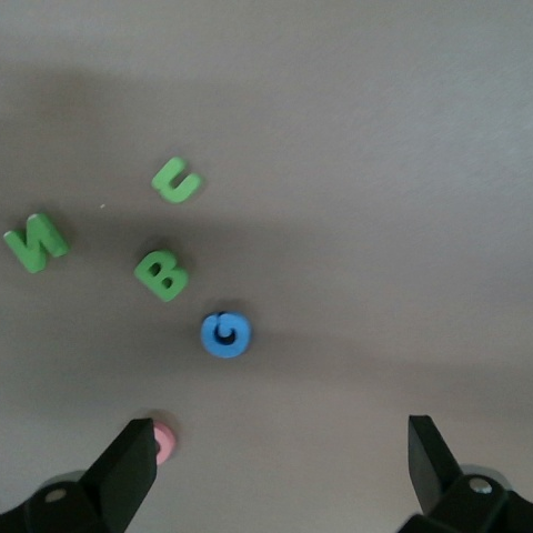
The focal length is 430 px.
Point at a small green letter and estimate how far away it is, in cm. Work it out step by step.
Position in the image: (42, 239)
Edges: (17, 256), (56, 229)
Size in the image = √((56 - 17)² + (256 - 229)²) = 47 px
Physical size ≈ 3.2 cm
Depth = focal length × physical size / size in the image = 430 × 3.2 / 47 = 29.3 cm
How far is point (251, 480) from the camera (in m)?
0.317
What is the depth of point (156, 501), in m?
0.324
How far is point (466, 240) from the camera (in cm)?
27.6
